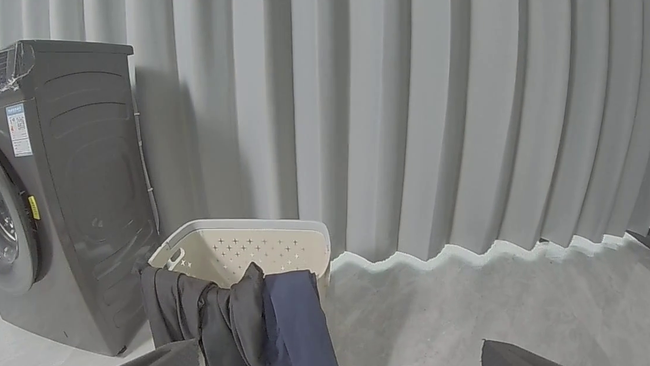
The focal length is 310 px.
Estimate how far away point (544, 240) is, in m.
1.218
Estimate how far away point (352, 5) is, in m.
0.908
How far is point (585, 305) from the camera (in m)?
0.842
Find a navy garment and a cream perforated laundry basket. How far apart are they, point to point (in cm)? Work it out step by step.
Navy garment: pixel (299, 346), depth ≈ 50.1 cm
Cream perforated laundry basket: pixel (217, 252), depth ≈ 78.5 cm
Difference across the image ≈ 27.5 cm
Depth difference = 78.5 − 50.1 = 28.4 cm
Straight-line distance = √(difference across the image² + depth difference²) = √(27.5² + 28.4²) = 39.5 cm
